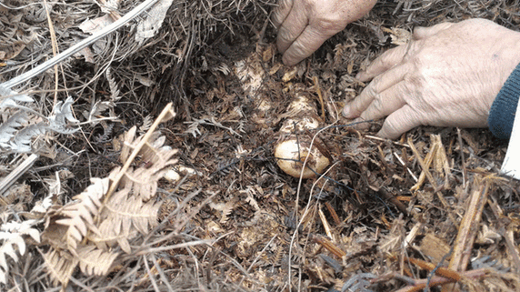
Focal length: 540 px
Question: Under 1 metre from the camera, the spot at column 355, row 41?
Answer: yes

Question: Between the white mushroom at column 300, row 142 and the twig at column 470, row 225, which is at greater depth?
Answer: the white mushroom

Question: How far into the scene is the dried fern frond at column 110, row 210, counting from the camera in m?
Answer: 0.421 metres

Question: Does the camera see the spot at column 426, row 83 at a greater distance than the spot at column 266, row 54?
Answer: no

